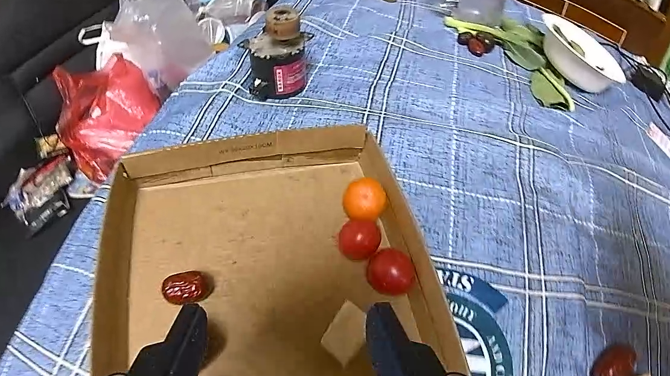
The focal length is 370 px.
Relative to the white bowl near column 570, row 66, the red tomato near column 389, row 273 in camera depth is closer.
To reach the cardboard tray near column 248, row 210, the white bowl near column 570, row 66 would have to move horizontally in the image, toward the left.
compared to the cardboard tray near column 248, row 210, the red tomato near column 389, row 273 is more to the right in this shot.
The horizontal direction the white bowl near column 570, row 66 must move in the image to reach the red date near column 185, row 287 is left.
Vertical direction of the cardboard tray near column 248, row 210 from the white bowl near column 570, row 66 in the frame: down
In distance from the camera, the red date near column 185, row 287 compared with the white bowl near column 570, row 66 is closer.
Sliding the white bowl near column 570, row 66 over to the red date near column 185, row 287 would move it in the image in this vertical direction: down.
